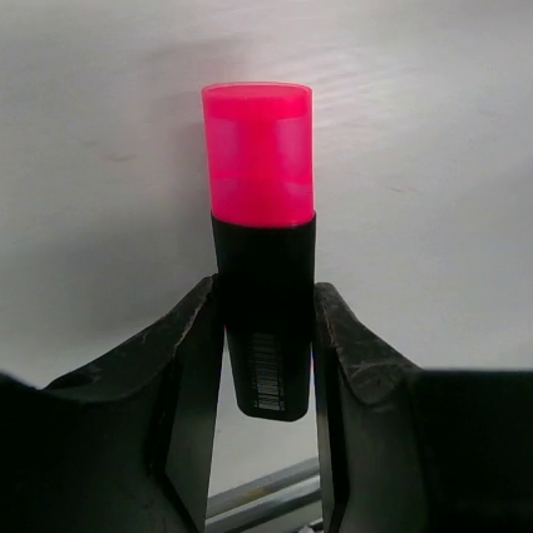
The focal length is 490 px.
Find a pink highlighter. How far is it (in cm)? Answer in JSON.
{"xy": [256, 122], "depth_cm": 10.8}
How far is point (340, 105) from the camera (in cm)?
15.5
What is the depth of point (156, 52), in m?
0.14
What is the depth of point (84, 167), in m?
0.14
